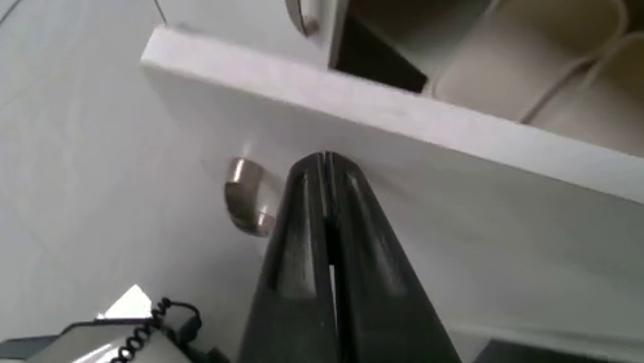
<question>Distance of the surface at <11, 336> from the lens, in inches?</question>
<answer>33.6 in</answer>
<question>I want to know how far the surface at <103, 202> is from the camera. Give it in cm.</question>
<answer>89.3 cm</answer>
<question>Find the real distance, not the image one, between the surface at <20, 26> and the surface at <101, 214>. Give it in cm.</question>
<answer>54.3 cm</answer>
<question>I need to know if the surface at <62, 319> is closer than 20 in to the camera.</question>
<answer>no</answer>
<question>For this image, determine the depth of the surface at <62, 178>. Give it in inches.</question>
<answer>35.8 in</answer>
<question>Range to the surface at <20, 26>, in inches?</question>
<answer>39.3 in</answer>
